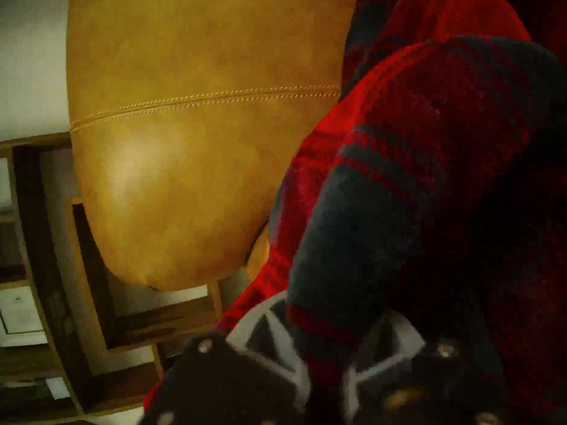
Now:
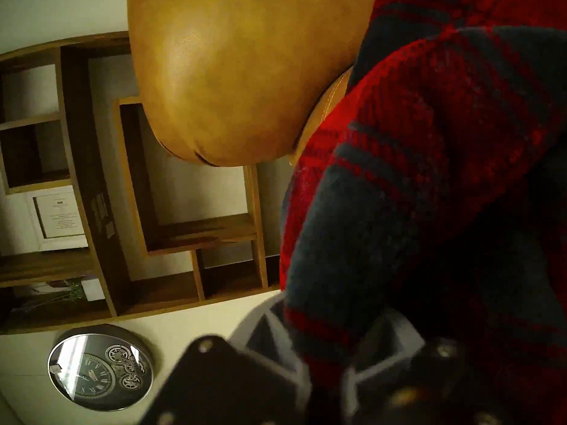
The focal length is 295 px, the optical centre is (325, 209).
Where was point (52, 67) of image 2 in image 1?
[4, 161]
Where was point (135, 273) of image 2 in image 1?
[97, 368]
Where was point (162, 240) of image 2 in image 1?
[121, 335]
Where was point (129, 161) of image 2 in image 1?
[84, 259]
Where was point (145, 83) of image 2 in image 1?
[95, 224]
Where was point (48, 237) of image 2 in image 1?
[10, 333]
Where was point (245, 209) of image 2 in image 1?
[204, 292]
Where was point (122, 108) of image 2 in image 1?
[75, 208]
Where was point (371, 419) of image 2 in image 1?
on the gripper
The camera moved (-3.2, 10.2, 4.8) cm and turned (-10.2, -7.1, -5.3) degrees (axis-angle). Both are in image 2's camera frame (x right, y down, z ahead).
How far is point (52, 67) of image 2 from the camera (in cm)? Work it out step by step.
In image 1: (4, 161)
Lens distortion: too large to triangulate
Estimated depth ≈ 98.5 cm
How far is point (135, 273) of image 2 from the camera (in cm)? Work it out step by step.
In image 1: (97, 368)
Lens distortion: too large to triangulate
Estimated depth ≈ 137.9 cm
